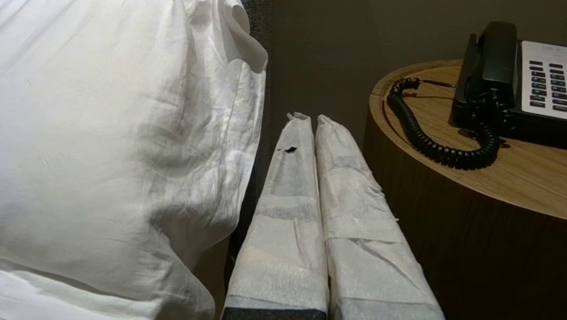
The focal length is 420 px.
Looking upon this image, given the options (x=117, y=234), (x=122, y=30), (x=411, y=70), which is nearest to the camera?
(x=117, y=234)

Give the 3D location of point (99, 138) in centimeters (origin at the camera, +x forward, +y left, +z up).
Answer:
(31.9, 14.1, 1.6)

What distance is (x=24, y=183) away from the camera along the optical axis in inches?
11.48

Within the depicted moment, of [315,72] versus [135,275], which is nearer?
[135,275]

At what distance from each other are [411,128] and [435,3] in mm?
369

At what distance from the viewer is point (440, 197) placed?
0.398 metres

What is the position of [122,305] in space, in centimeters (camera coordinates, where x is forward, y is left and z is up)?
(28.8, 11.0, -10.0)

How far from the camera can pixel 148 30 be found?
42.0cm

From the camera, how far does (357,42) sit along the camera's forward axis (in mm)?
753

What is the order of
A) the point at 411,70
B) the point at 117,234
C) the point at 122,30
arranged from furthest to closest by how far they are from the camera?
1. the point at 411,70
2. the point at 122,30
3. the point at 117,234

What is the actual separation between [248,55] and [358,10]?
1.107ft

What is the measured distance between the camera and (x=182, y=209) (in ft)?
1.108

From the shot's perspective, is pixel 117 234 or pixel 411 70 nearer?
pixel 117 234

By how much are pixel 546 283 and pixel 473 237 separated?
71mm

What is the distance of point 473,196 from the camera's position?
37.3cm

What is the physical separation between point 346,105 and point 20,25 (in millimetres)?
568

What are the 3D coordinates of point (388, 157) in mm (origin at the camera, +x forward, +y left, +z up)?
(446, -111, 3)

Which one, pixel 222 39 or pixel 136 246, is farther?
pixel 222 39

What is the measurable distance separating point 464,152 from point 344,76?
41.7 cm

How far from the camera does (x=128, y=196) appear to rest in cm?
30.2

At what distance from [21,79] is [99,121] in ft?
0.292

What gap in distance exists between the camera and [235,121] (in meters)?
0.456

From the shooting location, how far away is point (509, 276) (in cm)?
38.9
